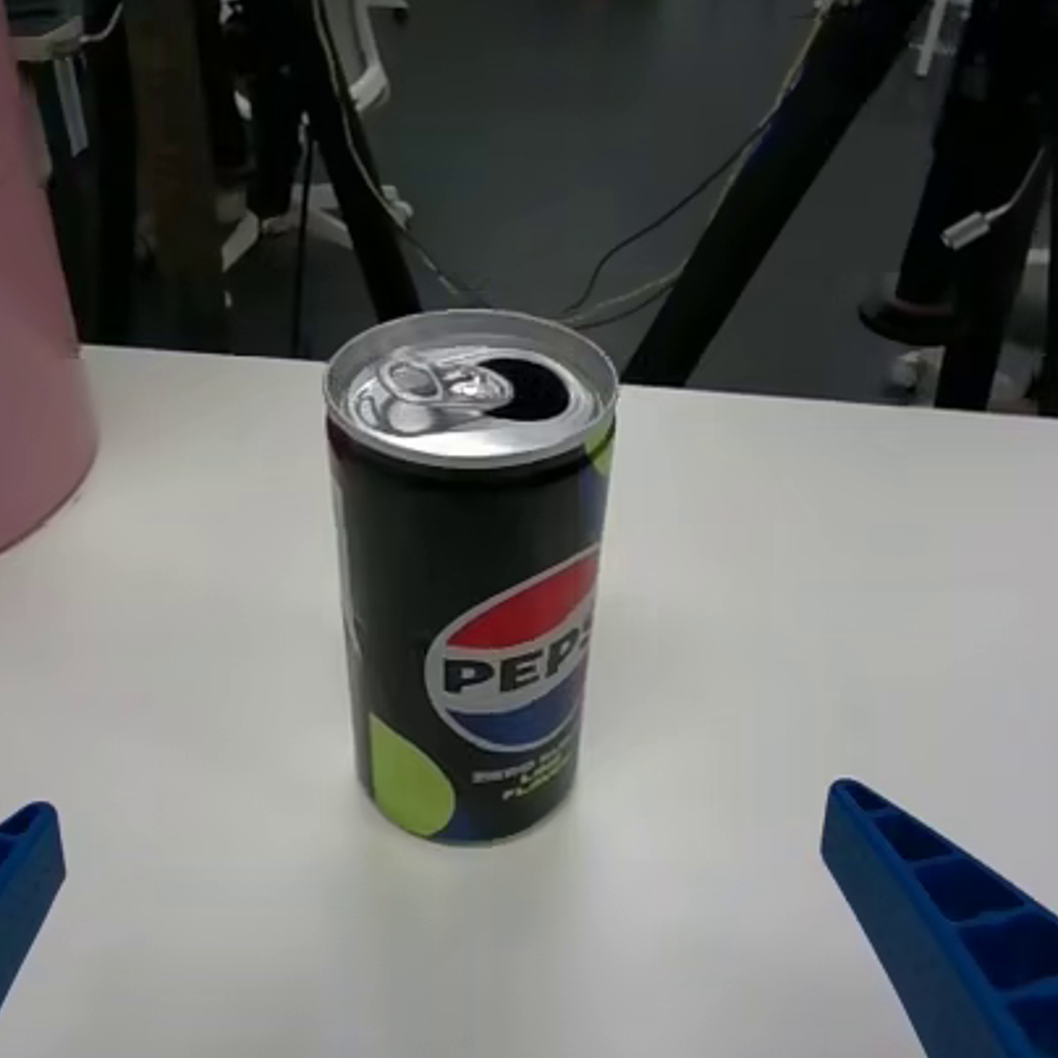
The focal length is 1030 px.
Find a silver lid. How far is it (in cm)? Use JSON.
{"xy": [454, 386], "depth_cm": 18.4}
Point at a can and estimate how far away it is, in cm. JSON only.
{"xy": [472, 491], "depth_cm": 16.6}
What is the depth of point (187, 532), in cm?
31.5
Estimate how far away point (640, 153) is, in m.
3.292
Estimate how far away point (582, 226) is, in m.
2.814
